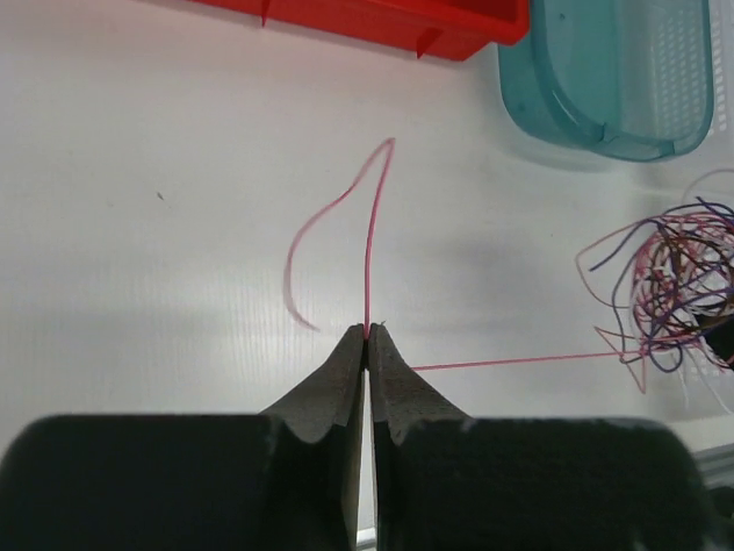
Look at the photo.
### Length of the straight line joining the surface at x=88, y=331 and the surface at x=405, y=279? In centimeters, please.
Roughly 25.4 centimeters.

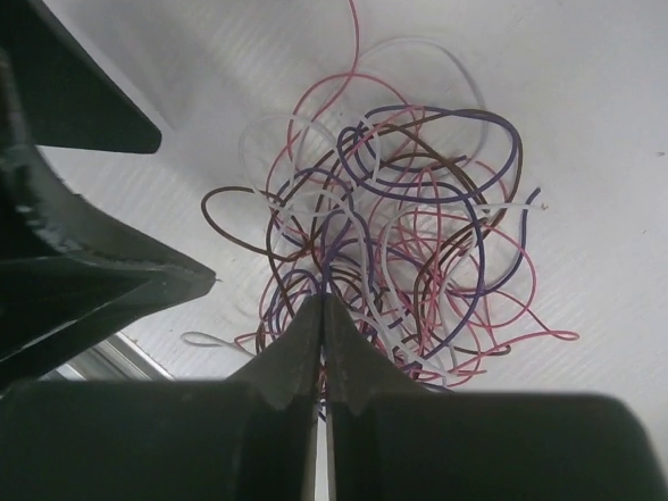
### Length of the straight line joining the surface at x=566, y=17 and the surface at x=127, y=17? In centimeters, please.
Roughly 19.9 centimeters.

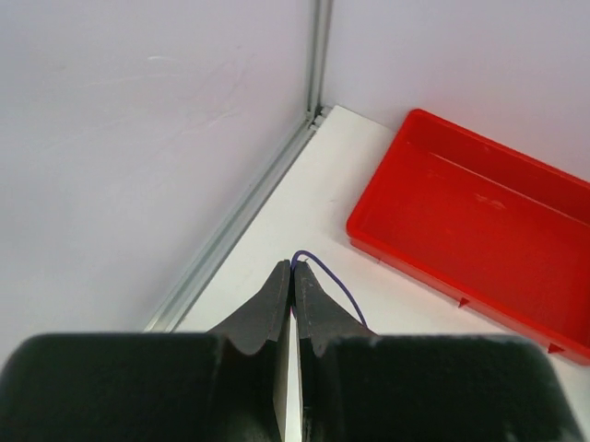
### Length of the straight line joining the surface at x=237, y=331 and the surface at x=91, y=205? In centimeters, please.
Roughly 36.4 centimeters.

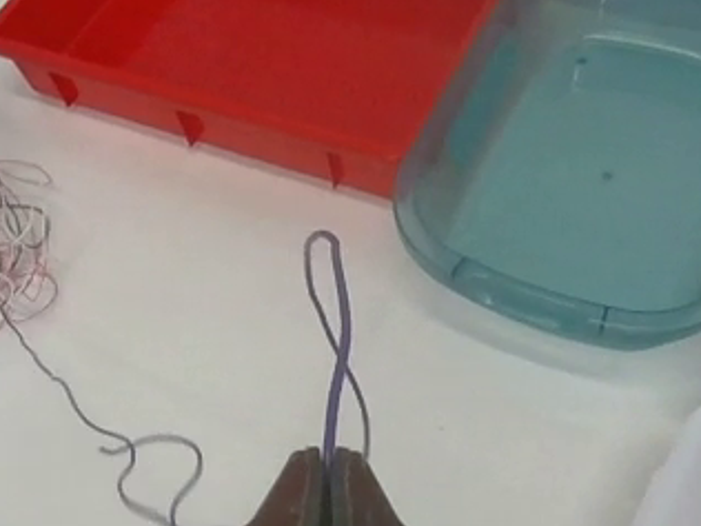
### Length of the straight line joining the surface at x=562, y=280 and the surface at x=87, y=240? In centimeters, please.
Roughly 40.1 centimeters.

